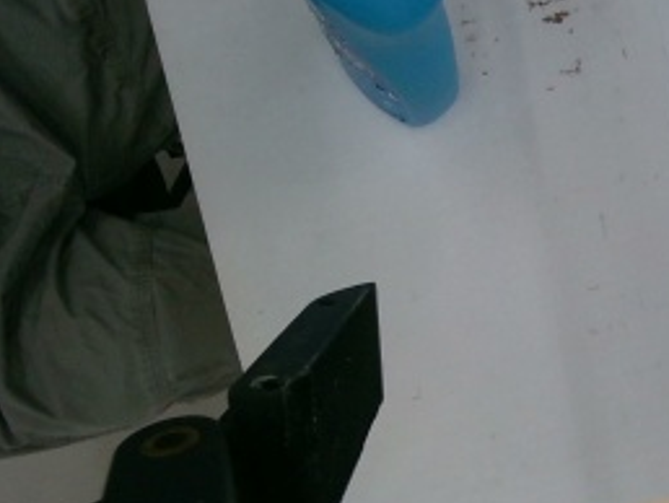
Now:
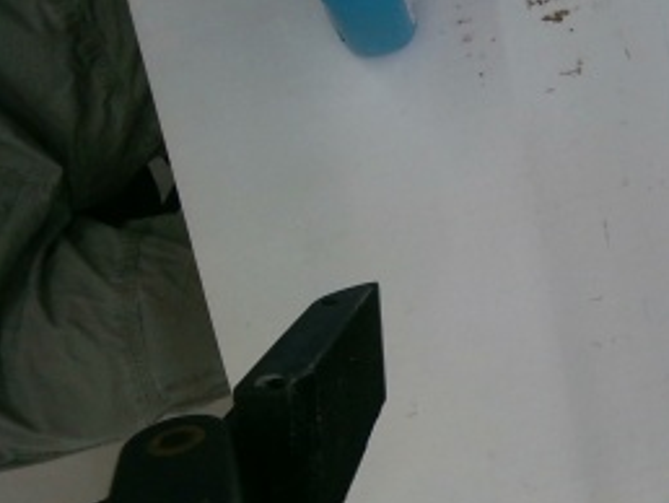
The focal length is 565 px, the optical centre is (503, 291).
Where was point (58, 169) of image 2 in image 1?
[71, 161]
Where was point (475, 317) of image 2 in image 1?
[478, 306]
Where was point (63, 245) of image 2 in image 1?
[78, 236]
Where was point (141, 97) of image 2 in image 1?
[152, 87]
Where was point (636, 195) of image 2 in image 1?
[632, 190]
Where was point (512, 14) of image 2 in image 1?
[514, 14]
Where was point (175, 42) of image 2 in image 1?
[190, 41]
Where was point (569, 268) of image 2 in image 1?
[567, 259]
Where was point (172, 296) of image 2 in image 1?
[184, 286]
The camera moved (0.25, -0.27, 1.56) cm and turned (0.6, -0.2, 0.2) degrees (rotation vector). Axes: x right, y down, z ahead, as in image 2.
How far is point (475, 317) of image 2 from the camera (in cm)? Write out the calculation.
Same point in image 1: (478, 306)
Lens distortion: small
Corrected for the turn = (478, 306) rotated by (-0.6, 0.2, -0.2) degrees = (480, 312)
Disparity in x = 480 - 475 = 5 px, too small to triangulate
Depth ≈ 33.3 cm
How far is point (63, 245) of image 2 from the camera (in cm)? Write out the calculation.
Same point in image 1: (78, 236)
Lens distortion: small
Corrected for the turn = (78, 236) rotated by (-0.6, 0.2, -0.2) degrees = (81, 244)
Disparity in x = 81 - 63 = 18 px
Pixels from centre = 81 - 503 = -422 px
Depth = (focal length × move right - pixels from centre × move ahead) / disparity = (565 × 0.25 - (-422) × 1.56) / 18 = (141.25 - (-658.32)) / 18 = 799.57 / 18 = 44.4 cm
